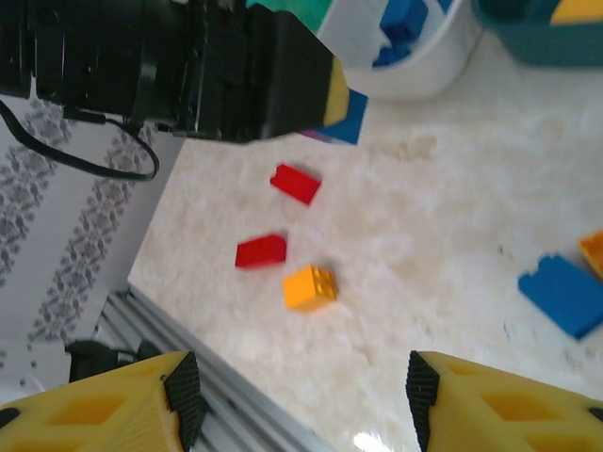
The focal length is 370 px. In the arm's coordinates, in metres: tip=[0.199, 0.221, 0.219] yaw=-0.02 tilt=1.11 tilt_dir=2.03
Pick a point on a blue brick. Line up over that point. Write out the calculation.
Blue brick: at (562, 289)
Spot straight below the gripper: (525, 395)
Gap right in the picture ≈ 0.040 m
Gap up in the picture ≈ 0.054 m
Picture right, in the arm's axes = (cos(yaw), sin(yaw)) = (cos(-0.02), sin(-0.02)) = (1.000, -0.020)
Picture up, in the arm's axes = (-sin(yaw), cos(yaw)) = (0.020, 1.000)
Move = gap right · picture right + gap up · picture up = 0.040 · (1.000, -0.020) + 0.054 · (0.020, 1.000) = (0.041, 0.053) m
New position = tip + move = (0.199, 0.221) + (0.041, 0.053) = (0.240, 0.274) m
Length of the move = √(0.041² + 0.053²) = 0.067 m
Lined up before the move (within 0.02 m)? 0.067 ≥ 0.02, so no
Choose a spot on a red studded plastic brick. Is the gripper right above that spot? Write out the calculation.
Red studded plastic brick: at (260, 251)
Spot straight below the gripper: (525, 395)
Gap right in the picture ≈ -0.227 m
Gap up in the picture ≈ 0.157 m
Picture right, in the arm's axes = (cos(yaw), sin(yaw)) = (cos(-0.02), sin(-0.02)) = (1.000, -0.020)
Picture up, in the arm's axes = (-sin(yaw), cos(yaw)) = (0.020, 1.000)
Move = gap right · picture right + gap up · picture up = -0.227 · (1.000, -0.020) + 0.157 · (0.020, 1.000) = (-0.224, 0.162) m
New position = tip + move = (0.199, 0.221) + (-0.224, 0.162) = (-0.025, 0.383) m
Length of the move = √((-0.224)² + 0.162²) = 0.276 m
Lined up (within 0.02 m)? 0.276 ≥ 0.02, so no
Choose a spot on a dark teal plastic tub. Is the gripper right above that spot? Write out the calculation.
Dark teal plastic tub: at (539, 42)
Spot straight below the gripper: (525, 395)
Gap right in the picture ≈ 0.076 m
Gap up in the picture ≈ 0.218 m
Picture right, in the arm's axes = (cos(yaw), sin(yaw)) = (cos(-0.02), sin(-0.02)) = (1.000, -0.020)
Picture up, in the arm's axes = (-sin(yaw), cos(yaw)) = (0.020, 1.000)
Move = gap right · picture right + gap up · picture up = 0.076 · (1.000, -0.020) + 0.218 · (0.020, 1.000) = (0.080, 0.216) m
New position = tip + move = (0.199, 0.221) + (0.080, 0.216) = (0.279, 0.437) m
Length of the move = √(0.080² + 0.216²) = 0.230 m
Lined up (within 0.02 m)? 0.230 ≥ 0.02, so no
